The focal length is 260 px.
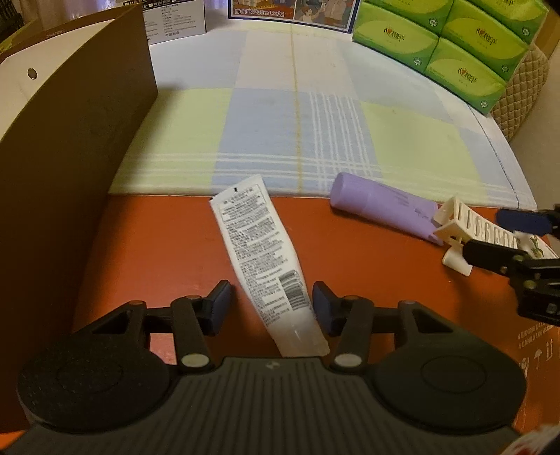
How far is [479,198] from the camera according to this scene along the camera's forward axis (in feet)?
0.74

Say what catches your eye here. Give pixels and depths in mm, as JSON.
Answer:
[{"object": "purple tube", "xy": [382, 207], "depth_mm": 187}, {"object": "white tube", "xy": [264, 252], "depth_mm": 167}, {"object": "white ribbed clip", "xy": [466, 228], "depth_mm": 155}, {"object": "tall brown box wall", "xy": [70, 158], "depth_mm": 134}, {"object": "checked cloth", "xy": [298, 123], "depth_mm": 244}]

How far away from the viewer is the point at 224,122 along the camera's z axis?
23.8 cm

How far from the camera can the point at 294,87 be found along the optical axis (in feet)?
0.89

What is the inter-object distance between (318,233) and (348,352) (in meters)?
0.13

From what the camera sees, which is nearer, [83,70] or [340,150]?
[83,70]

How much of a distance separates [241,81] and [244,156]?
0.12 meters

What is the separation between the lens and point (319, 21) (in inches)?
13.96

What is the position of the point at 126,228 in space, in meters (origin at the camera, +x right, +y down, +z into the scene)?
(-0.116, 0.005, 0.184)

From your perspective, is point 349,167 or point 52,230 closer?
point 52,230

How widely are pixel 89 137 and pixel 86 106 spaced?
0.02m

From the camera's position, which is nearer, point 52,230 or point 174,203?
point 52,230

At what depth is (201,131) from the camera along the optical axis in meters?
0.23

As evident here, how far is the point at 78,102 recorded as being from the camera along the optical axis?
126 mm

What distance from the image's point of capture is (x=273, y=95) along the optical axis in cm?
26.1

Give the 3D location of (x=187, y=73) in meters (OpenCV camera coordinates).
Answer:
(-0.106, -0.185, 0.275)

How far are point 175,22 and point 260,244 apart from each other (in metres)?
0.37

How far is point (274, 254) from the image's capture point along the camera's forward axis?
16.5cm
